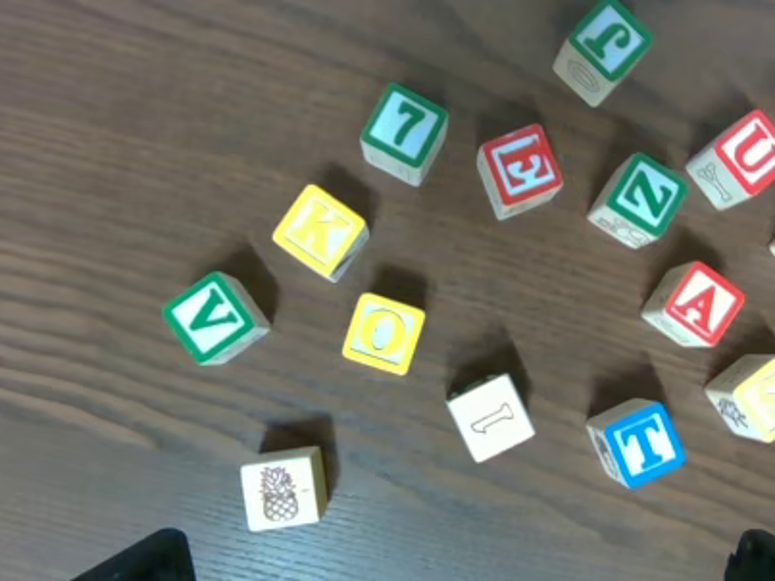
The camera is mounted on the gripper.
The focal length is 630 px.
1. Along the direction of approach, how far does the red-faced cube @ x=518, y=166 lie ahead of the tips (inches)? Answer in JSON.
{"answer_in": 8.4}
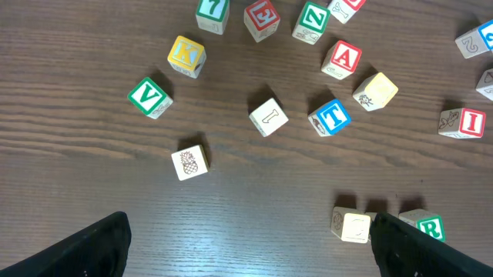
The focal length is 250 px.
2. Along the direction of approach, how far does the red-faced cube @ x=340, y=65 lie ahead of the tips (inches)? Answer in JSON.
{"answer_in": 8.4}
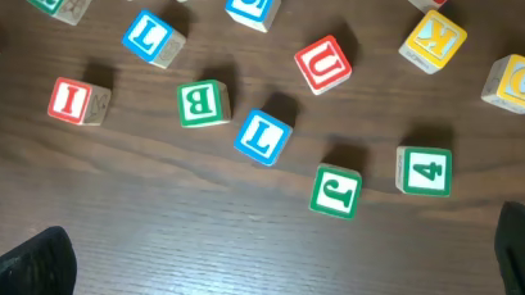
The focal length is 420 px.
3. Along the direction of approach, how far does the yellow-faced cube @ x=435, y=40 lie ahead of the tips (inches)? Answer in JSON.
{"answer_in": 7.8}
